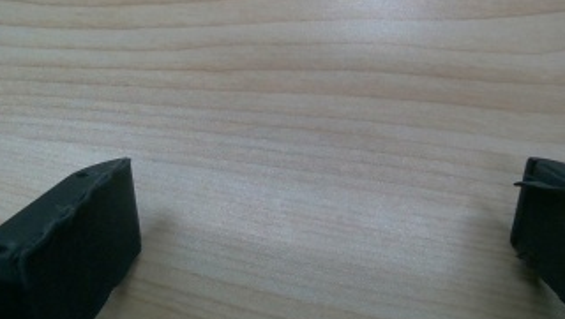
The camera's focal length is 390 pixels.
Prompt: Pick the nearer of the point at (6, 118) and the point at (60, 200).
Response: point at (60, 200)

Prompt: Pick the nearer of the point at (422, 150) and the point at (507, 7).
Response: point at (422, 150)

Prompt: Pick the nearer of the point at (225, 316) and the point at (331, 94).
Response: point at (225, 316)

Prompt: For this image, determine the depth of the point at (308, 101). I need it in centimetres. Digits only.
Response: 11.6

